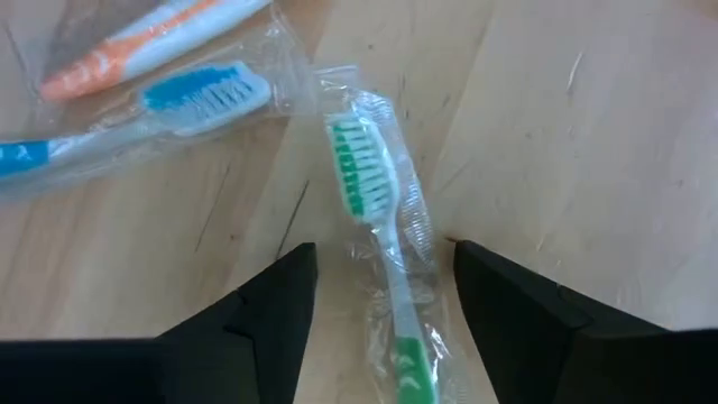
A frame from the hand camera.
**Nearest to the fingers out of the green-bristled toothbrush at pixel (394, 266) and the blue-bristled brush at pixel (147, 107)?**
the green-bristled toothbrush

